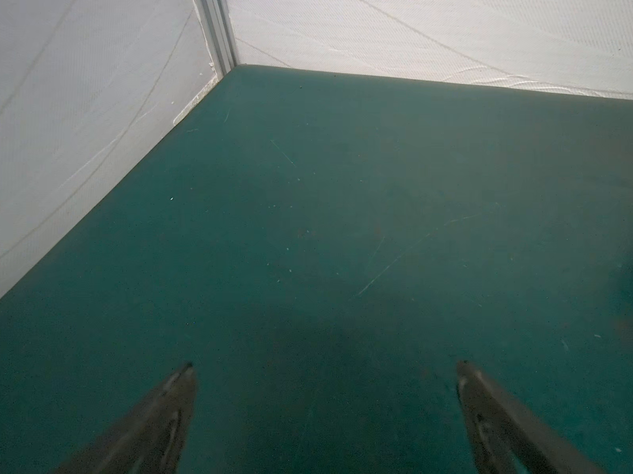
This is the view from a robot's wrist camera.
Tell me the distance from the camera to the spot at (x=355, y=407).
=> 0.14 meters
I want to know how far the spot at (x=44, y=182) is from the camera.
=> 0.24 meters
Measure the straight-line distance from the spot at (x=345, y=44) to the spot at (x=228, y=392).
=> 0.38 meters
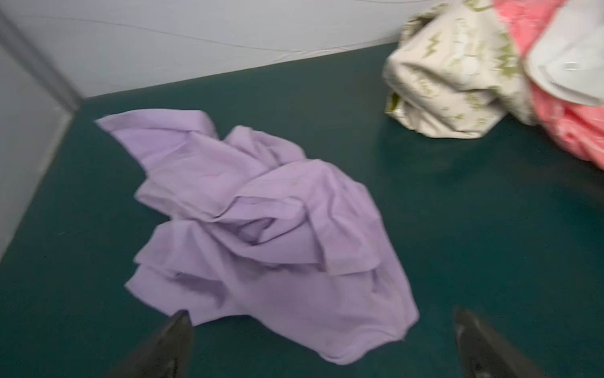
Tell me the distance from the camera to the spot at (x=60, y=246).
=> 0.35 meters
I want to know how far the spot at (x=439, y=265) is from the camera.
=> 0.27 meters
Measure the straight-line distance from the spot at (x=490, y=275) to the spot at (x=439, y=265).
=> 0.05 meters
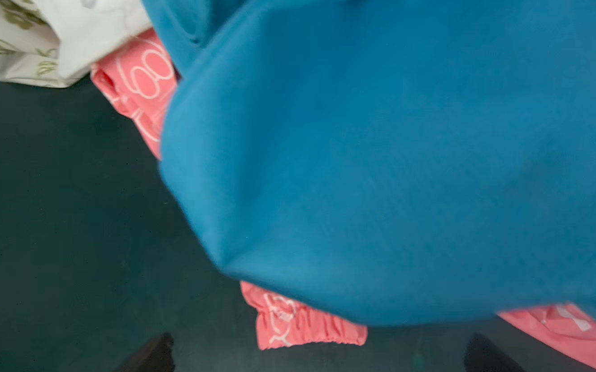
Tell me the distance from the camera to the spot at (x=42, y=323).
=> 0.26 meters
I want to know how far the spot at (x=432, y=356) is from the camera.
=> 0.23 meters
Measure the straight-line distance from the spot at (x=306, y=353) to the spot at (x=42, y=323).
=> 0.22 meters
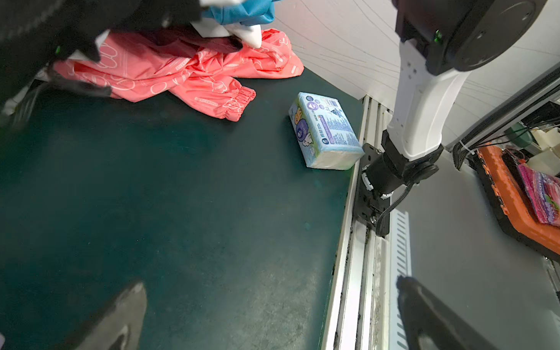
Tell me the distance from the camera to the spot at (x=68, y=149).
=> 0.31 meters
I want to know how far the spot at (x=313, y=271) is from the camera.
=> 0.38 meters
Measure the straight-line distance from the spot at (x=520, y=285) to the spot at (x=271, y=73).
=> 0.66 meters
